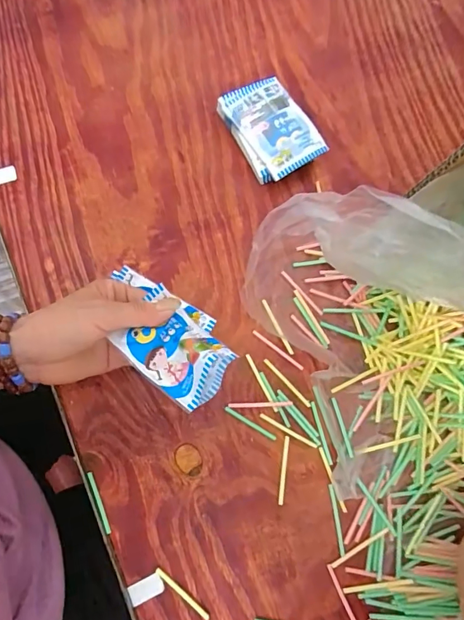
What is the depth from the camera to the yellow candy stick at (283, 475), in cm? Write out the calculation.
Edge pixels: (287, 435), (280, 506)
Real size parallel to the image plane ≈ 6.7 cm
Size in pixels = √((287 − 280)² + (506 − 435)²) = 71 px
Focal length ≈ 430 px
Depth = focal length × real size ÷ size in pixels = 430 × 6.7 ÷ 71 = 40.6 cm
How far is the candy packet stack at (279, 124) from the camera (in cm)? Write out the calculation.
Edge pixels: (245, 85), (296, 171)
Real size parallel to the image plane ≈ 10.7 cm
Size in pixels = √((296 − 245)² + (171 − 85)²) = 100 px
Depth = focal length × real size ÷ size in pixels = 430 × 10.7 ÷ 100 = 46.0 cm
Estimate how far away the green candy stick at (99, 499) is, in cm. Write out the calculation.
Edge pixels: (87, 471), (109, 535)
Real size parallel to the image plane ≈ 6.2 cm
Size in pixels = √((109 − 87)² + (535 − 471)²) = 68 px
Depth = focal length × real size ÷ size in pixels = 430 × 6.2 ÷ 68 = 39.2 cm
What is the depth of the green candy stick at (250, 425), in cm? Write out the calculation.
Edge pixels: (225, 407), (276, 440)
Real size parallel to the image plane ≈ 5.8 cm
Size in pixels = √((276 − 225)² + (440 − 407)²) = 61 px
Depth = focal length × real size ÷ size in pixels = 430 × 5.8 ÷ 61 = 40.9 cm
